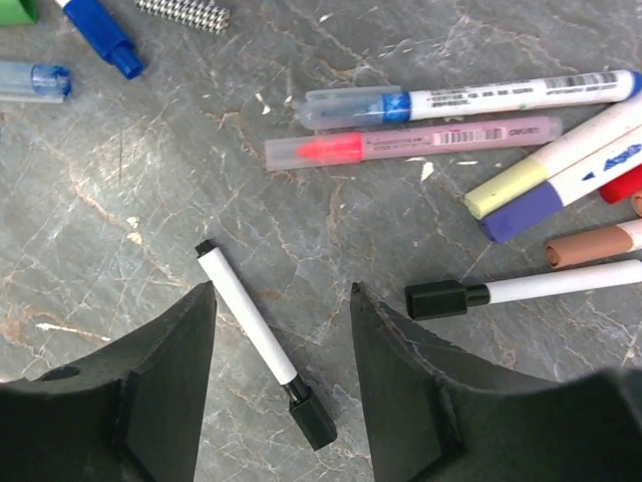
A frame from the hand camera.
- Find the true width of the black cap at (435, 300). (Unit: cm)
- Around 1.4 centimeters, I'd say.
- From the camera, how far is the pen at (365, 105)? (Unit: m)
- Its depth is about 0.171 meters.
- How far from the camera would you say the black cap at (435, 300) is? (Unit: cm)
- Somewhere near 18.2 centimeters.
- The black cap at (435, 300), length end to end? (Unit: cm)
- Approximately 3.4 centimeters.
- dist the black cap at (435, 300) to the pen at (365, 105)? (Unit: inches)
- approx 3.3 inches
